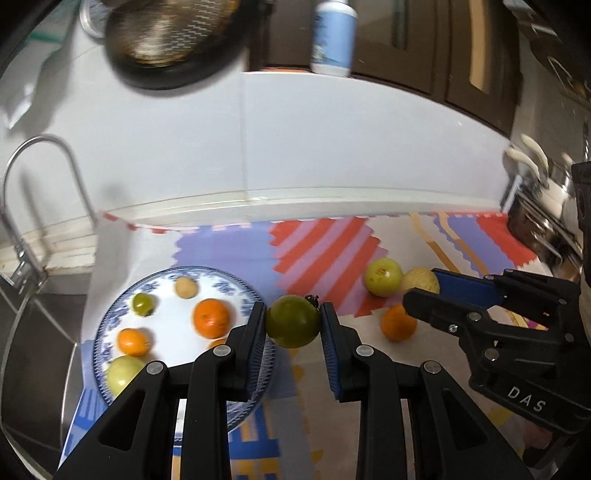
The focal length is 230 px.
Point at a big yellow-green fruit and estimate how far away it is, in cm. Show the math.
Position in the image: (382, 277)
Edges: (376, 295), (390, 258)
Size in pixels = √((390 − 376)² + (295 − 258)²) = 40 px
Real size ≈ 4.7 cm
Depth = focal length × real size ÷ size in pixels = 230 × 4.7 ÷ 40 = 27.0 cm
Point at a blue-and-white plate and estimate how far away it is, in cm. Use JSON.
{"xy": [177, 344], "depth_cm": 20.8}
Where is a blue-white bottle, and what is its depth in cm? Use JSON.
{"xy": [331, 62], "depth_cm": 24.0}
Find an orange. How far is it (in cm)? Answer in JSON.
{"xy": [397, 325], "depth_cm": 21.0}
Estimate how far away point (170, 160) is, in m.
0.29
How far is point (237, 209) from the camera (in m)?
0.35
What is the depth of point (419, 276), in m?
0.13
